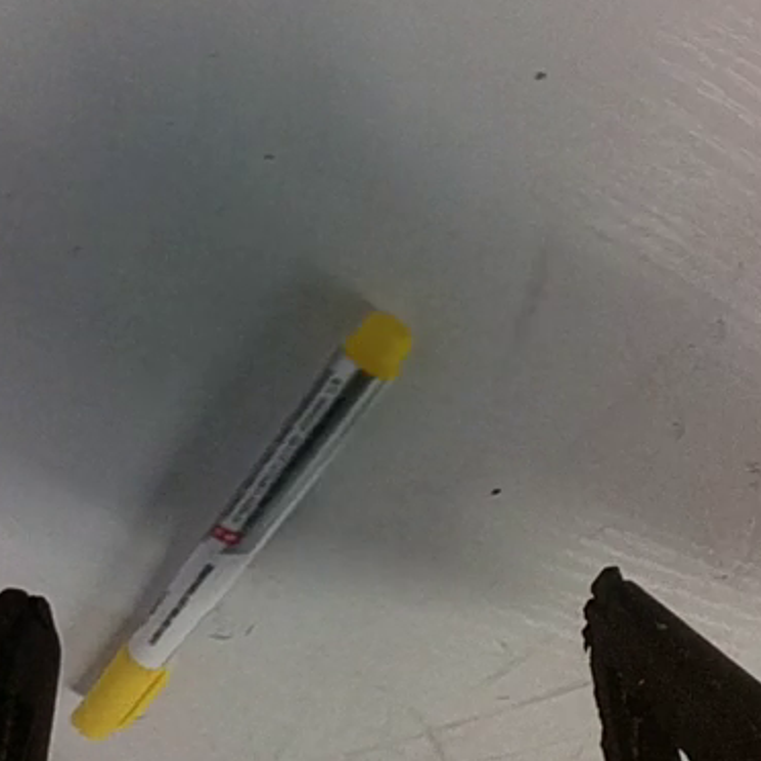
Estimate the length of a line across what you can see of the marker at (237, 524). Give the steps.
Real span ≈ 1.1 cm
Opposite edges: (222, 513), (263, 544)
Span in pixels = √((263 - 222)² + (544 - 513)²) = 51 px
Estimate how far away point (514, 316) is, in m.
0.122
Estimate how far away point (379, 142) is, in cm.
12.0
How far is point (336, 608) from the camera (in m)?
0.144
